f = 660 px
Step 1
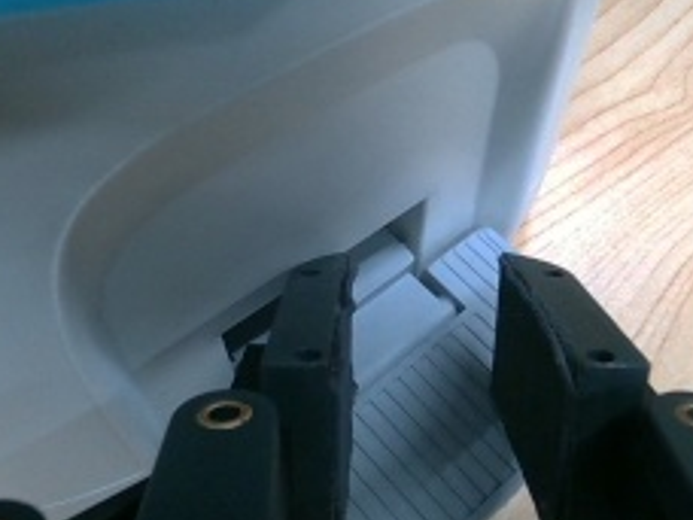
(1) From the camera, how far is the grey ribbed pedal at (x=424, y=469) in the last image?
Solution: The depth is 0.095 m.
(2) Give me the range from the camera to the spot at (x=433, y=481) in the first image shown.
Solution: 0.094 m, roughly.
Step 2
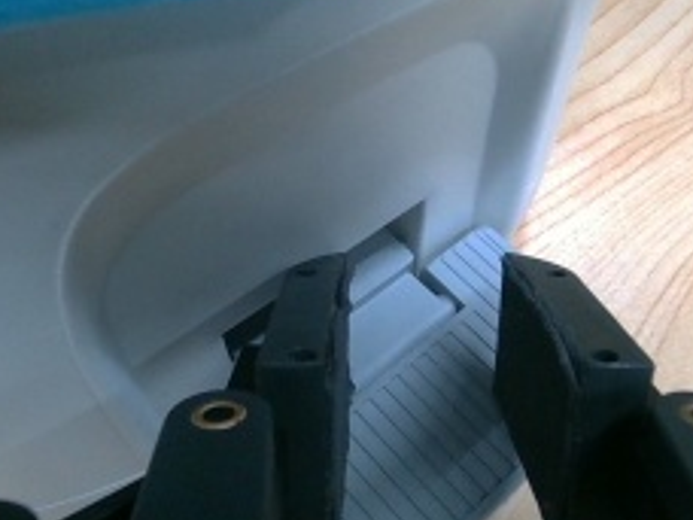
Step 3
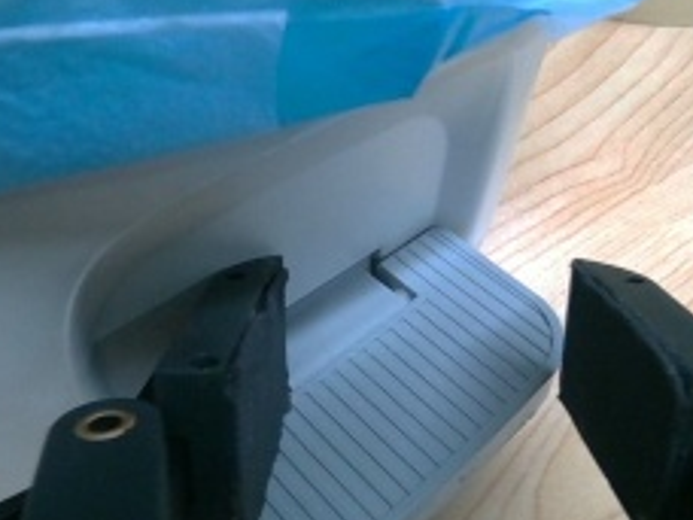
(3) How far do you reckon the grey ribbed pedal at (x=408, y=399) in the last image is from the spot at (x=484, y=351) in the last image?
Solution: Around 0.015 m.
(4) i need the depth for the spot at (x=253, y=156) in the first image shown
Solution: Somewhere near 0.068 m.
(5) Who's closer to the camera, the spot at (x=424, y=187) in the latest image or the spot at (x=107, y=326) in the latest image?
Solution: The spot at (x=107, y=326) in the latest image, I think.
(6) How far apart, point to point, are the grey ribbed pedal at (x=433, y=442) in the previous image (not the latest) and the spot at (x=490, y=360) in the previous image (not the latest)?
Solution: Just about 0.017 m.
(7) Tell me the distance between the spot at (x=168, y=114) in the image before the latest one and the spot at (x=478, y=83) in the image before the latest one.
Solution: Roughly 0.043 m in a straight line.
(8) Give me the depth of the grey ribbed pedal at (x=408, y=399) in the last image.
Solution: Approximately 0.094 m.
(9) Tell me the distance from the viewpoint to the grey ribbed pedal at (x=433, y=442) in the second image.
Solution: I'd estimate 0.097 m.
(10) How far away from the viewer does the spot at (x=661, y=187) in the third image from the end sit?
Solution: It's 0.153 m away.
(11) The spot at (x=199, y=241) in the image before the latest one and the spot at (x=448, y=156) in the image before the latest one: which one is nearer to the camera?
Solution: The spot at (x=199, y=241) in the image before the latest one, I think.
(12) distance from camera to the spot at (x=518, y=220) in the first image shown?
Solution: About 0.131 m.
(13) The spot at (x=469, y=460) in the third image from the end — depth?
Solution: It's roughly 0.096 m from the lens.
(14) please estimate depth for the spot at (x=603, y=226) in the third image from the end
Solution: It's about 0.147 m away.
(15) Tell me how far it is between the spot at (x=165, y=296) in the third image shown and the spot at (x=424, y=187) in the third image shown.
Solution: Approximately 0.055 m.
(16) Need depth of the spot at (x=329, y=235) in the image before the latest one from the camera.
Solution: Depth: 0.089 m.
